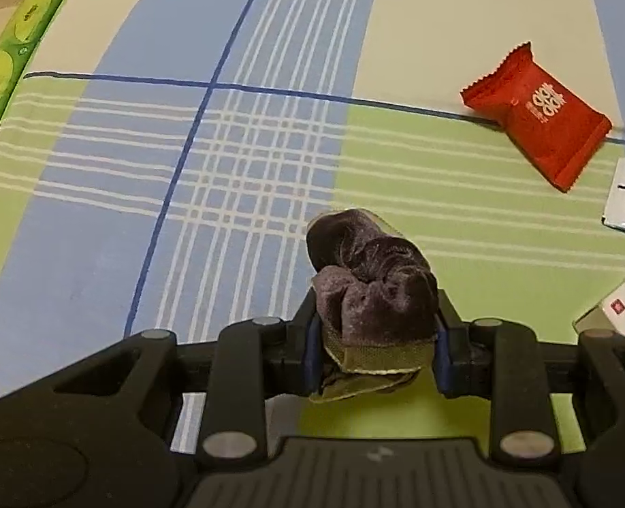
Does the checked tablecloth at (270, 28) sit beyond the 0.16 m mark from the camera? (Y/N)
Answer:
Y
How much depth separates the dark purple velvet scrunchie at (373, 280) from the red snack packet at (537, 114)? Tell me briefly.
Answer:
Just about 0.077 m.
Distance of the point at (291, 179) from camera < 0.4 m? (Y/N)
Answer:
Y
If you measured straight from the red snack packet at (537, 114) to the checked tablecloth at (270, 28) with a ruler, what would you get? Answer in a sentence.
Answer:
It comes to 0.152 m.
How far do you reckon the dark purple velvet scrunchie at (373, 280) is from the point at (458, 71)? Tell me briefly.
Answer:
0.161 m or so.
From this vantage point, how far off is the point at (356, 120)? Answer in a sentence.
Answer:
It's about 0.235 m away.
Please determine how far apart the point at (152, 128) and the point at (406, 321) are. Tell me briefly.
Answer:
About 0.173 m, straight-line.
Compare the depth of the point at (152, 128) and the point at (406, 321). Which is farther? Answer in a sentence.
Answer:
The point at (152, 128), it's more distant.
